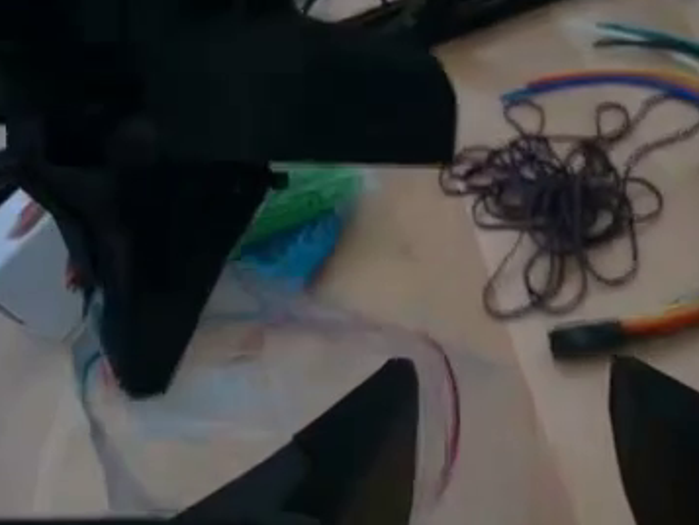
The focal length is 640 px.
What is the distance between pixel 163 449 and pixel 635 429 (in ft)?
1.163

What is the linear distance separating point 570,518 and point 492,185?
23.1cm

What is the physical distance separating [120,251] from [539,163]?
0.315 meters

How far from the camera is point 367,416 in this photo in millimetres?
82

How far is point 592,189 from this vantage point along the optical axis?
0.391 metres

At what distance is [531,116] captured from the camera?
0.465 m

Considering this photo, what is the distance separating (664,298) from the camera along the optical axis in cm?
32.6

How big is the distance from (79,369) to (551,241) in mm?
332

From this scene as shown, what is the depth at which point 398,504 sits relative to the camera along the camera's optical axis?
88mm

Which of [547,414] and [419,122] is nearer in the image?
[419,122]

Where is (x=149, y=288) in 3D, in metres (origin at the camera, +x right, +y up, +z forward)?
(-0.054, -0.007, 0.190)

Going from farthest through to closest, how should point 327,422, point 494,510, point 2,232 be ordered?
point 2,232 → point 494,510 → point 327,422

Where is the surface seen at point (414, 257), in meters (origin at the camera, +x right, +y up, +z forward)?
(0.044, 0.003, 0.420)

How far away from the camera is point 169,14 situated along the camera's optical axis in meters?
0.165

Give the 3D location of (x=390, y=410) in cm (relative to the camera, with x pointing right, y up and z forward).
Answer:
(0.6, -1.9, 8.4)

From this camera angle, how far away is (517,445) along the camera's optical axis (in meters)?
0.308

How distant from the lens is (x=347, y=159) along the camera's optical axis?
0.418ft

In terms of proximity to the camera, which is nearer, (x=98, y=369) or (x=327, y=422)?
(x=327, y=422)

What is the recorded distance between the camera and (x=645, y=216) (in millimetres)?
365

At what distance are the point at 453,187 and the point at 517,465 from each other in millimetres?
212

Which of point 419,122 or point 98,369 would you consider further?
point 98,369

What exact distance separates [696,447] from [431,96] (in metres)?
0.095

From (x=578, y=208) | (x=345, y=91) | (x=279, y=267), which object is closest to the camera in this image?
(x=345, y=91)
